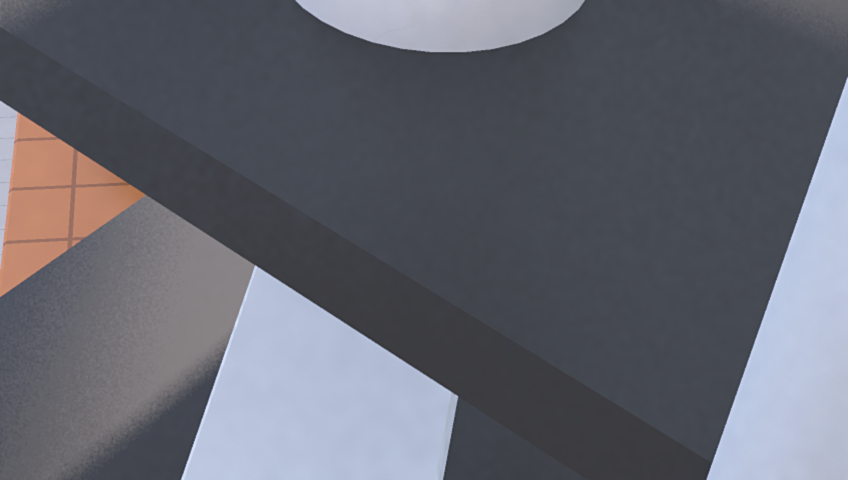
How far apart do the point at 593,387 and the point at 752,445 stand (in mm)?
29

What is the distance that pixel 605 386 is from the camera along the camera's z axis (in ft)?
0.58

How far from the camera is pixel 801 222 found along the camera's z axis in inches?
5.27

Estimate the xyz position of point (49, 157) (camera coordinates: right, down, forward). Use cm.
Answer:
(-19.8, -4.4, 72.9)

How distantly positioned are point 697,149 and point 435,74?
43mm

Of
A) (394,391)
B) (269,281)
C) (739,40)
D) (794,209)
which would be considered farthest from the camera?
(269,281)

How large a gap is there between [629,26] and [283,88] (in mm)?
60

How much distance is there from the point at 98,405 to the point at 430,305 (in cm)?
21.7

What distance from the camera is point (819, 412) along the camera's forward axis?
0.467 ft

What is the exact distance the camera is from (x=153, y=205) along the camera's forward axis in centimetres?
43.9

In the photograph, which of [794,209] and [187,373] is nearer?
[794,209]

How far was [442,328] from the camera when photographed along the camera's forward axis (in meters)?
0.19

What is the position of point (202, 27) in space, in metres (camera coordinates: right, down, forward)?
(-0.036, -0.035, 0.225)

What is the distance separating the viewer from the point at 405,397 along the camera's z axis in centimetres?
35.1

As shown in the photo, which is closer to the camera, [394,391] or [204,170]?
[204,170]

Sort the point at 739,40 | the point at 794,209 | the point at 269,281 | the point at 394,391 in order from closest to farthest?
the point at 794,209 → the point at 739,40 → the point at 394,391 → the point at 269,281

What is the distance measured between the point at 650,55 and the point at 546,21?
1.8 centimetres

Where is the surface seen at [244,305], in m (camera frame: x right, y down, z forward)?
(-0.048, 0.018, 0.370)

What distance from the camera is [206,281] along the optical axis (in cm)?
41.7

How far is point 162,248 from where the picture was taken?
1.397 feet

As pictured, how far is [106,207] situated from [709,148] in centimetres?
53.6

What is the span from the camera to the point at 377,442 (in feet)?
1.12
